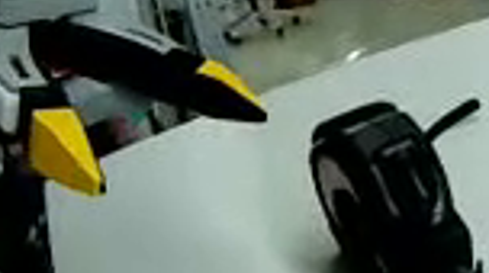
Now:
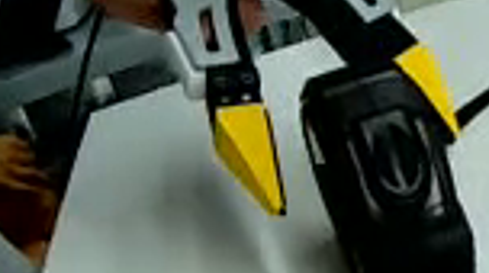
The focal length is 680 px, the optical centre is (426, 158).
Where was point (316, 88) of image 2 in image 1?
[333, 129]
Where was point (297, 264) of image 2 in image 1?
out of view
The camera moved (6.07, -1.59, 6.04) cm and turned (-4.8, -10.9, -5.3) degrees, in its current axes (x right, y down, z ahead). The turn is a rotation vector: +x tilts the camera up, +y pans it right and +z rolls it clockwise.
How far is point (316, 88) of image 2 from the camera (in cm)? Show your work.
Same point in image 1: (333, 129)
Lens distortion: small
With the camera's turn undone = (333, 129) rotated by (4.8, 10.9, 5.3) degrees = (468, 69)
Parallax in x = 468 − 316 = 152 px
Pixels from centre = 468 − 426 = 42 px
Depth = (focal length × move right − pixels from centre × move ahead) / parallax = (680 × 6.07 − 42 × 6.04) / 152 = (4127.6 − 253.68) / 152 = 3873.92 / 152 = 25.5 cm
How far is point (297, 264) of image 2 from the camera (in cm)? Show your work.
Same point in image 1: out of view, so can't triangulate
Estimated depth ≈ 30.5 cm
